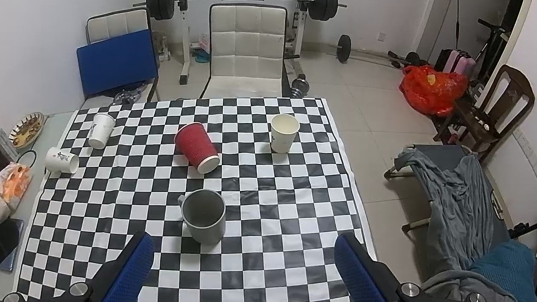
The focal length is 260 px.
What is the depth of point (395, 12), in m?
2.101
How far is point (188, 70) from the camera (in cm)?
218.6
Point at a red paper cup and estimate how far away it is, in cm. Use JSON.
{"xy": [197, 147], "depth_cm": 61.9}
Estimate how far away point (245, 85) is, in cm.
137.6
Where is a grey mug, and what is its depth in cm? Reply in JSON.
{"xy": [204, 216], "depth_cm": 53.9}
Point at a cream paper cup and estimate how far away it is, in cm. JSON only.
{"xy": [282, 132], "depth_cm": 63.6}
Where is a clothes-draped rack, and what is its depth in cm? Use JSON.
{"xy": [467, 199], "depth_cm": 116.8}
